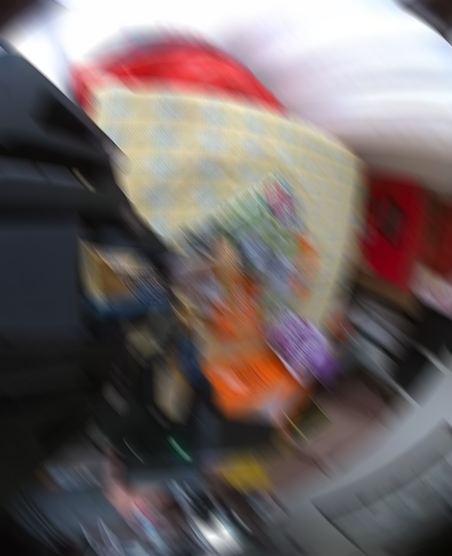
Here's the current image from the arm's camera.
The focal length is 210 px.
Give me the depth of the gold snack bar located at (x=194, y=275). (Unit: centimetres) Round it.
I'd estimate 12 centimetres.
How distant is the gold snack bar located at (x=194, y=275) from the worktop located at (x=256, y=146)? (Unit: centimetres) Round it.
Estimated: 17 centimetres.
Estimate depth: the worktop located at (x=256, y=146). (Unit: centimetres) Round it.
Around 20 centimetres.
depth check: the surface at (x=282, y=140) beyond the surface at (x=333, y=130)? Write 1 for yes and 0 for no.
0
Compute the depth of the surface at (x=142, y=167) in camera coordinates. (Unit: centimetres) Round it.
That's 16 centimetres.
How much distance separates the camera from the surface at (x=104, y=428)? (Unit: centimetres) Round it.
That's 11 centimetres.
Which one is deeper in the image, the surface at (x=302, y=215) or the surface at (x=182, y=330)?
It's the surface at (x=302, y=215).
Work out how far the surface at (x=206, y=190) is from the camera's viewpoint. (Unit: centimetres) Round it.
20 centimetres or so.
